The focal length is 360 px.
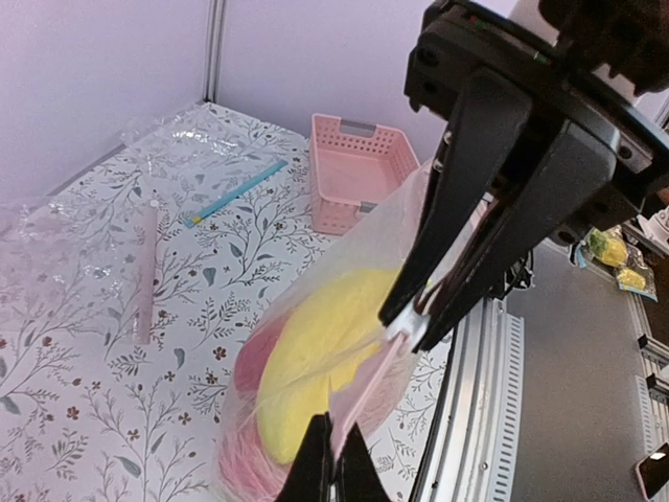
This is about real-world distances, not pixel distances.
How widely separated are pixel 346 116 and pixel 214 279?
1.704ft

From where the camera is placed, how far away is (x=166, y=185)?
58.4cm

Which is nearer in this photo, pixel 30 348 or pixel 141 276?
pixel 30 348

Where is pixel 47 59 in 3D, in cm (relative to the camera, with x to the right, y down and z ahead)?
(-45.2, -29.9, 38.8)

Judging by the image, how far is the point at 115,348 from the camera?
0.369m

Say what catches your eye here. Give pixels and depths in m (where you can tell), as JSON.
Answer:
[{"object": "pink strip", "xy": [147, 274], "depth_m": 0.453}, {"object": "pink zipper", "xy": [374, 379]}]

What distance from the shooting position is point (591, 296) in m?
0.660

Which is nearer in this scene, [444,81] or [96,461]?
[444,81]

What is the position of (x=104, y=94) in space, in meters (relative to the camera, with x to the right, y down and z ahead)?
(-0.434, -0.290, 0.544)

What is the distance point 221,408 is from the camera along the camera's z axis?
14.16 inches

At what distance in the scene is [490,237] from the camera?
0.298 feet

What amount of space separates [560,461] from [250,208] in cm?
64.2

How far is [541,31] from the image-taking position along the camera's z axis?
0.312ft

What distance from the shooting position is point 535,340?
0.534m

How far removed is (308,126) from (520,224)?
0.829m

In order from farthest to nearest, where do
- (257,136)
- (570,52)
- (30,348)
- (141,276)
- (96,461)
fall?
1. (257,136)
2. (141,276)
3. (30,348)
4. (96,461)
5. (570,52)

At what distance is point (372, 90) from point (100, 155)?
0.598 metres

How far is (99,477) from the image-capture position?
0.264m
